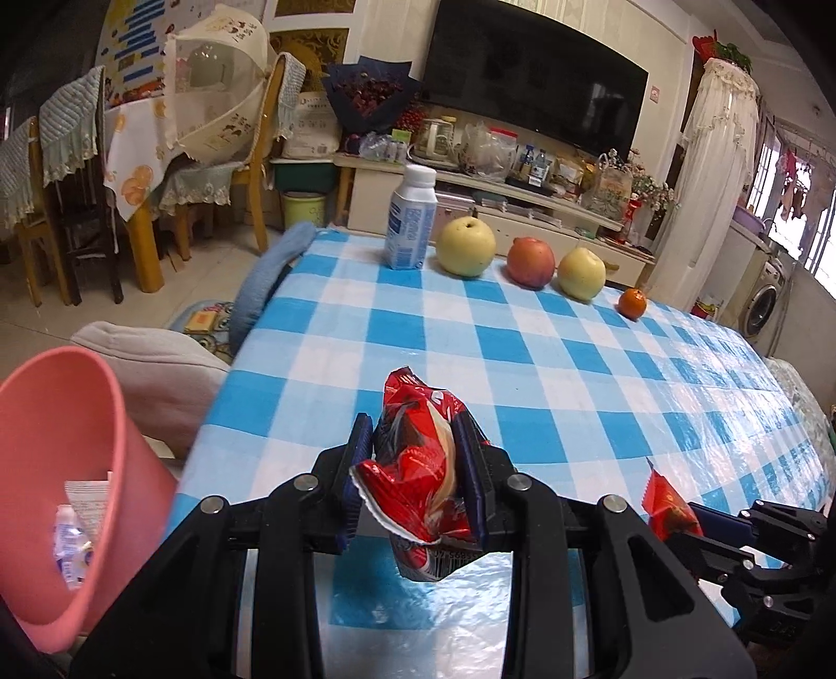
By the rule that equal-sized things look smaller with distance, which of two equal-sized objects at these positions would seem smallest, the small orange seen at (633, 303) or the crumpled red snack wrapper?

the small orange

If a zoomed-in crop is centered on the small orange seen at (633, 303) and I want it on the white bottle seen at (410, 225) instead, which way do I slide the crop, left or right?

left

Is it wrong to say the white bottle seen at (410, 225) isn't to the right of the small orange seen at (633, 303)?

no

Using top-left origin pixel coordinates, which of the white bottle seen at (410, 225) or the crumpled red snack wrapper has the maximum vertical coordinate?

the crumpled red snack wrapper

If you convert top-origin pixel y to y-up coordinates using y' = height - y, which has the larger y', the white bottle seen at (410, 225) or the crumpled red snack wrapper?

the white bottle

